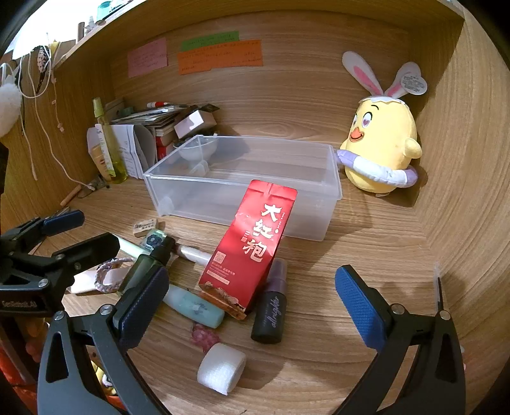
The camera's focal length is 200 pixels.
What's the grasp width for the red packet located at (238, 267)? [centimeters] I'd put it at 5.4cm.
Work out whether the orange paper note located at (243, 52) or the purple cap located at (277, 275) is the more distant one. The orange paper note is more distant.
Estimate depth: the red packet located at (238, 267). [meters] Its depth is about 0.176m.
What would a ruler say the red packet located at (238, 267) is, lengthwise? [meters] Maybe 0.132m.
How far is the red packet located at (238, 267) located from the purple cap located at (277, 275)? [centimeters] Looks like 4.0cm.
